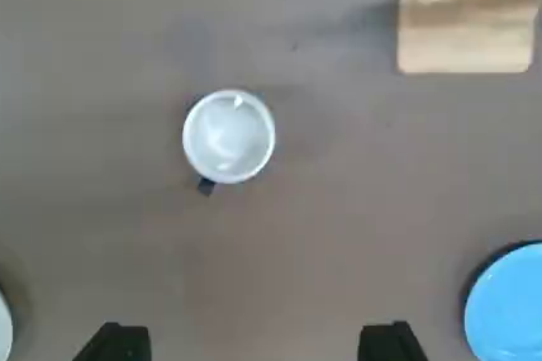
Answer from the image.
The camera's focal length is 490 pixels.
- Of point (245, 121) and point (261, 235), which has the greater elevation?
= point (245, 121)
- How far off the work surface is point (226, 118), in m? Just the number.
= 0.033
